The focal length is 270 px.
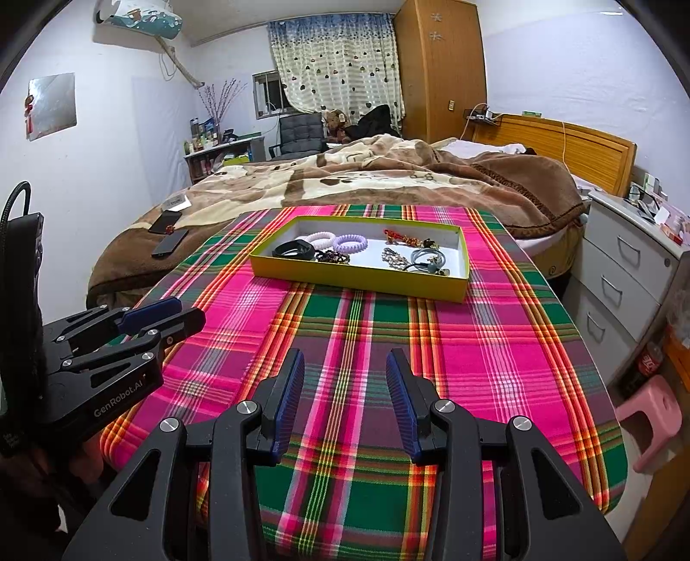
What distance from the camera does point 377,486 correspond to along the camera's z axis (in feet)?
0.450

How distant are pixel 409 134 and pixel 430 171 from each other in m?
1.457

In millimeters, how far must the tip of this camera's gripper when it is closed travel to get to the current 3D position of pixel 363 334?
130

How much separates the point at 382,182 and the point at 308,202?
0.305 meters

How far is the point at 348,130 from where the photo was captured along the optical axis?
2.228 meters

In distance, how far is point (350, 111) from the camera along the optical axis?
2.316 metres

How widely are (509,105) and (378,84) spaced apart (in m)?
1.428

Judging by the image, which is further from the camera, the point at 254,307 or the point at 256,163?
the point at 256,163

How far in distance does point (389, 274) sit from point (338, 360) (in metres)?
0.113

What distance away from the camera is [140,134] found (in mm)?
1350

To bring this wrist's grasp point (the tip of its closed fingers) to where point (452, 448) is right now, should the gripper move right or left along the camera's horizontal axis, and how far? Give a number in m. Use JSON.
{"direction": "right", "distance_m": 0.029}

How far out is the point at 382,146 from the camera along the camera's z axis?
1.383 metres

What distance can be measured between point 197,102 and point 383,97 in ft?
6.610

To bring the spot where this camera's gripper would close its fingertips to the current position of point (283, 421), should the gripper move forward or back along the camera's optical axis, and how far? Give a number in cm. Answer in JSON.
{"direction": "back", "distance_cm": 5.1}

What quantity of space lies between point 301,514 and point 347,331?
17.6 centimetres

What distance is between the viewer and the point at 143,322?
158mm

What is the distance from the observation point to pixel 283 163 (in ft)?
4.683

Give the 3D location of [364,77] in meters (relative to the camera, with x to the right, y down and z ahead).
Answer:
(0.219, -2.188, 2.093)

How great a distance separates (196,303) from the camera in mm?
319

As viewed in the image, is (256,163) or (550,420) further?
(256,163)

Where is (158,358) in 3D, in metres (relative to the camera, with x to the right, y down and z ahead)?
(-0.101, 0.038, 0.116)

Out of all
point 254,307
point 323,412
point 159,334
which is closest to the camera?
point 159,334

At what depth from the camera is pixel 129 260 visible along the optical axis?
0.592 metres

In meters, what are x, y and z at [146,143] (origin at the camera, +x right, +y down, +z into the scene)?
(-1.582, -1.171, 1.445)

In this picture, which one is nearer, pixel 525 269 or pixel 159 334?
pixel 159 334

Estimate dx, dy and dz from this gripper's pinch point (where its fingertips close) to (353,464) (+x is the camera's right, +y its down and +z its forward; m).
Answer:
(0.006, 0.082, 0.023)

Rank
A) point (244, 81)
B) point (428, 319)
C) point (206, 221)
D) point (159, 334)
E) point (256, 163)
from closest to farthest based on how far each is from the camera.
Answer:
point (159, 334), point (428, 319), point (206, 221), point (256, 163), point (244, 81)
